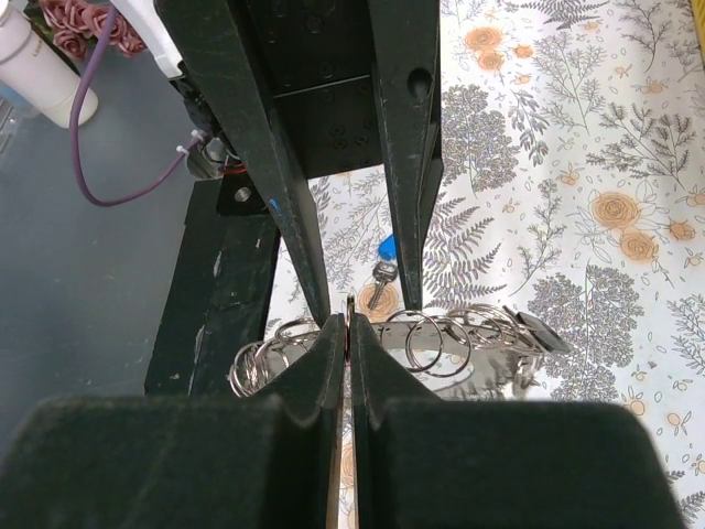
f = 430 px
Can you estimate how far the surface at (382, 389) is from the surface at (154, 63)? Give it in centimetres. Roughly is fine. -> 77 centimetres.
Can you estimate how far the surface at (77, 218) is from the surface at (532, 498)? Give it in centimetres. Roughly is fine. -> 68 centimetres.
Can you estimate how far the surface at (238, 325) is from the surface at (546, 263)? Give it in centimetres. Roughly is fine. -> 31 centimetres.
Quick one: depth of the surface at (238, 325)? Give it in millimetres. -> 447 millimetres.
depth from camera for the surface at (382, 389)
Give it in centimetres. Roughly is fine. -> 8 centimetres.
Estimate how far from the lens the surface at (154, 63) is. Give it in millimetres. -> 684 millimetres.
